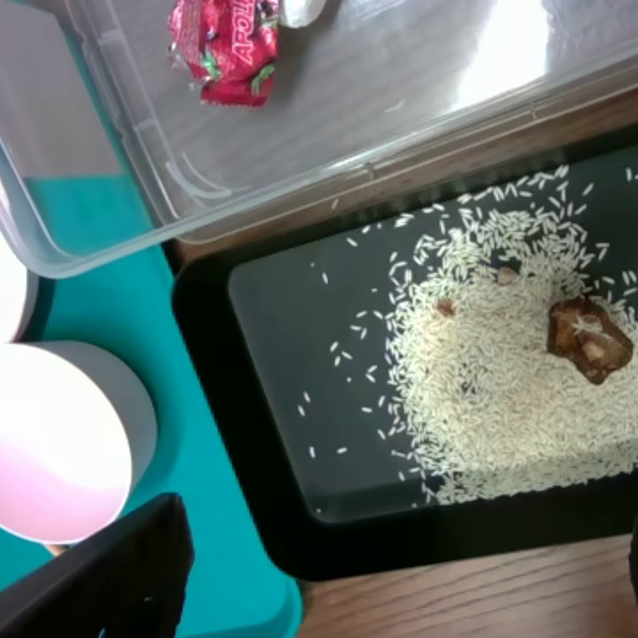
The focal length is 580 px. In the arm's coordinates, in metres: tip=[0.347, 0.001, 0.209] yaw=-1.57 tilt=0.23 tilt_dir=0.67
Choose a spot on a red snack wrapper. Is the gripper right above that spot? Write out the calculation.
Red snack wrapper: pixel (225, 29)
Where the gripper would land: (469, 284)
Gap right in the image ~ -0.102 m
Gap up in the image ~ 0.114 m
Image right, in the arm's axes = (cos(yaw), sin(yaw)) = (cos(-1.57), sin(-1.57)) = (0.001, -1.000)
Image up, in the arm's axes = (-sin(yaw), cos(yaw)) = (1.000, 0.001)
Move = gap right * image right + gap up * image up = -0.102 * (0.001, -1.000) + 0.114 * (1.000, 0.001) = (0.114, 0.102) m
Target = tip + move = (0.347, 0.001) + (0.114, 0.102) = (0.461, 0.103) m
Length of the move = sqrt(0.114**2 + 0.102**2) = 0.153 m
Lined up (within 0.02 m)? 0.153 >= 0.02, so no
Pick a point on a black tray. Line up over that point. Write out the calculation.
Black tray: pixel (261, 312)
Where the gripper would land: (469, 284)
Gap right in the image ~ -0.116 m
Gap up in the image ~ -0.021 m
Image right, in the arm's axes = (cos(yaw), sin(yaw)) = (cos(-1.57), sin(-1.57)) = (0.001, -1.000)
Image up, in the arm's axes = (-sin(yaw), cos(yaw)) = (1.000, 0.001)
Move = gap right * image right + gap up * image up = -0.116 * (0.001, -1.000) + (-0.021) * (1.000, 0.001) = (-0.021, 0.116) m
Target = tip + move = (0.347, 0.001) + (-0.021, 0.116) = (0.326, 0.117) m
Length of the move = sqrt((-0.021)**2 + 0.116**2) = 0.118 m
Lined up before the move (within 0.02 m)? 0.118 >= 0.02, so no
